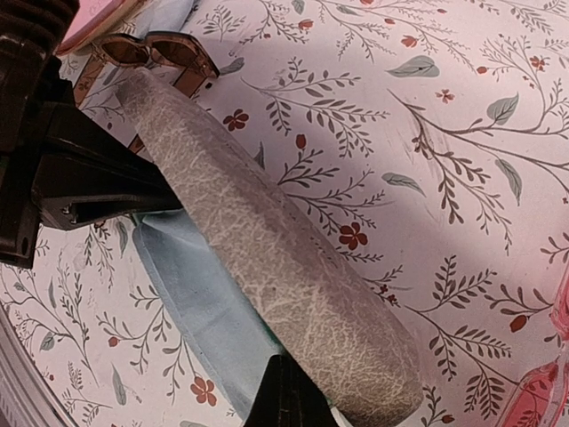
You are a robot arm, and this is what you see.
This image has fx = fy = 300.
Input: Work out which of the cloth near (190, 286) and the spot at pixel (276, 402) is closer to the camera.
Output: the spot at pixel (276, 402)
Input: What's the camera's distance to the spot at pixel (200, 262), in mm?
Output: 155mm
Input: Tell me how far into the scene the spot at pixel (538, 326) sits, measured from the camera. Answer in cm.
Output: 11.1cm
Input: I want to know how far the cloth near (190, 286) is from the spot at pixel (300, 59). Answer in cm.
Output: 15.9cm
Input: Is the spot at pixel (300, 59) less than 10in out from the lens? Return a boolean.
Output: true
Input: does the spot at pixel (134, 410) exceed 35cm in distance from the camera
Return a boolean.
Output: false
